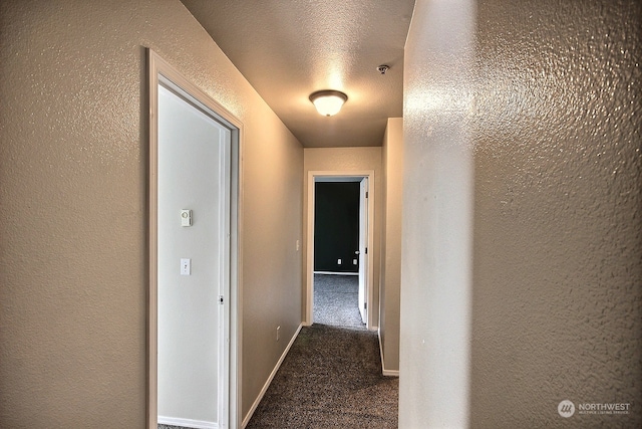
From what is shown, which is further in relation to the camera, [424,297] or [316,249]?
[316,249]

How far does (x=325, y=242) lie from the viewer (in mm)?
7277

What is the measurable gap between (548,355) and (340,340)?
10.8 ft

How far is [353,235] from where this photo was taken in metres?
7.18

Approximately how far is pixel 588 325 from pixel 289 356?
307 cm

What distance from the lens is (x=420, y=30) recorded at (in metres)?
1.11

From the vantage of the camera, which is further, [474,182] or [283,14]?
[283,14]

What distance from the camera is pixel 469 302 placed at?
0.59 metres

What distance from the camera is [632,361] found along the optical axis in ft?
0.99

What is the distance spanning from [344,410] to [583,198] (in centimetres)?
236

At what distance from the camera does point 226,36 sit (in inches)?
57.2

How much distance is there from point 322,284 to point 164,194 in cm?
464

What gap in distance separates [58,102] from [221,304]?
143cm

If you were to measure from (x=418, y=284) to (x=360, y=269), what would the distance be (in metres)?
3.32

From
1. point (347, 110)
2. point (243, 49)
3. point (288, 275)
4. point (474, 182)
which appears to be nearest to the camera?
point (474, 182)

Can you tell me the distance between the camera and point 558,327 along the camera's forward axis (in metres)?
0.38

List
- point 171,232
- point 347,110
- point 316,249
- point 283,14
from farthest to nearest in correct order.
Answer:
point 316,249 > point 347,110 > point 171,232 > point 283,14

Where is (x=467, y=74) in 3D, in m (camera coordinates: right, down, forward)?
(0.32, -0.30, 0.62)

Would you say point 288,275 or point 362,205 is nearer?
point 288,275

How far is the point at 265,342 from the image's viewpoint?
7.91ft

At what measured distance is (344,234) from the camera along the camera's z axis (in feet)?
23.6

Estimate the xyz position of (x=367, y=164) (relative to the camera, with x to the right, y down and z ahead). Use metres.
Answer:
(0.61, -0.65, 3.72)

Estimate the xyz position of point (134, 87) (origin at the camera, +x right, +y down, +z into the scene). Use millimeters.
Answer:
(-660, -448, 1016)
